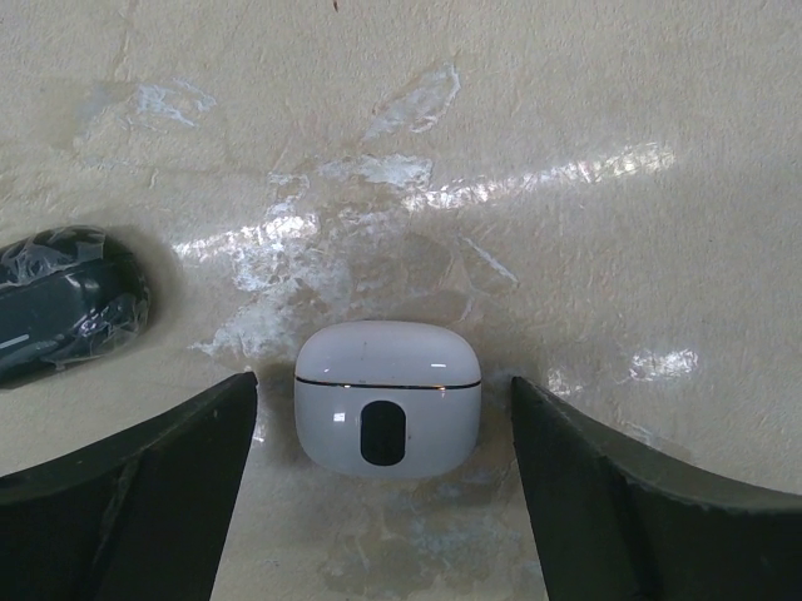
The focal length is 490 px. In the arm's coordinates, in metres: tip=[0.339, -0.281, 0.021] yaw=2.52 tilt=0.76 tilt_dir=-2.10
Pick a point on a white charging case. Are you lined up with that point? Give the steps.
White charging case: at (389, 391)
Going straight down, the gripper lands at: (382, 385)
Offset right in the image ≈ 0.004 m
Offset up in the image ≈ 0.003 m
Image right, in the arm's axes = (cos(yaw), sin(yaw)) = (cos(2.52), sin(2.52)) = (-0.813, 0.582)
Image up, in the arm's axes = (-sin(yaw), cos(yaw)) = (-0.582, -0.813)
Move = offset right × image right + offset up × image up = 0.004 × (-0.813, 0.582) + 0.003 × (-0.582, -0.813) = (-0.005, 0.000) m
Goal = tip + move = (0.339, -0.281) + (-0.005, 0.000) = (0.334, -0.281) m
Distance to move = √((-0.005)² + 0.000²) = 0.005 m
Lined up (within 0.02 m)? 0.005 < 0.02, so yes
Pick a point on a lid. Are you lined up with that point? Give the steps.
Lid: at (369, 353)
Going straight down, the gripper lands at: (382, 385)
Offset right in the image ≈ -0.002 m
Offset up in the image ≈ 0.013 m
Image right, in the arm's axes = (cos(yaw), sin(yaw)) = (cos(2.52), sin(2.52)) = (-0.813, 0.582)
Image up, in the arm's axes = (-sin(yaw), cos(yaw)) = (-0.582, -0.813)
Move = offset right × image right + offset up × image up = -0.002 × (-0.813, 0.582) + 0.013 × (-0.582, -0.813) = (-0.006, -0.012) m
Goal = tip + move = (0.339, -0.281) + (-0.006, -0.012) = (0.333, -0.293) m
Distance to move = √((-0.006)² + (-0.012)²) = 0.013 m
Lined up (within 0.02 m)? 0.013 < 0.02, so yes
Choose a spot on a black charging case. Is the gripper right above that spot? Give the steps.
Black charging case: at (73, 287)
Going straight down, the gripper lands at: (382, 385)
Offset right in the image ≈ -0.083 m
Offset up in the image ≈ 0.030 m
Image right, in the arm's axes = (cos(yaw), sin(yaw)) = (cos(2.52), sin(2.52)) = (-0.813, 0.582)
Image up, in the arm's axes = (-sin(yaw), cos(yaw)) = (-0.582, -0.813)
Move = offset right × image right + offset up × image up = -0.083 × (-0.813, 0.582) + 0.030 × (-0.582, -0.813) = (0.050, -0.073) m
Goal = tip + move = (0.339, -0.281) + (0.050, -0.073) = (0.389, -0.354) m
Distance to move = √(0.050² + (-0.073)²) = 0.088 m
Lined up (within 0.02 m)? 0.088 ≥ 0.02, so no
